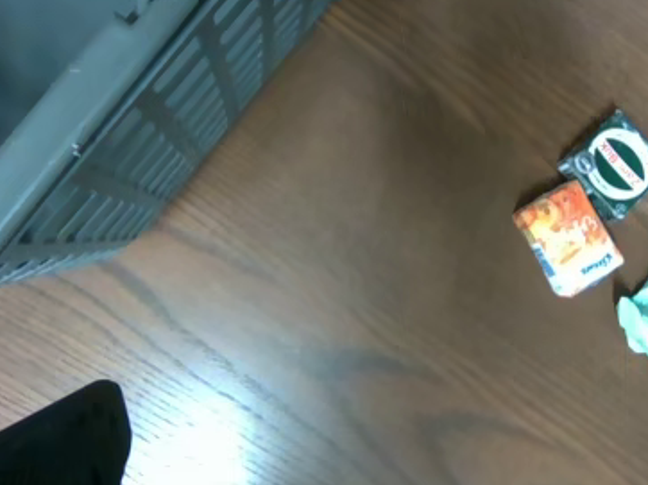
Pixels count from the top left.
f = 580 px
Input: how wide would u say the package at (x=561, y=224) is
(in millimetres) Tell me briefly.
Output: The physical width of the package at (x=561, y=224) comes out to 54 millimetres.
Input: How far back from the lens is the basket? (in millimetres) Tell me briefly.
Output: In this image, the depth of the basket is roughly 147 millimetres.
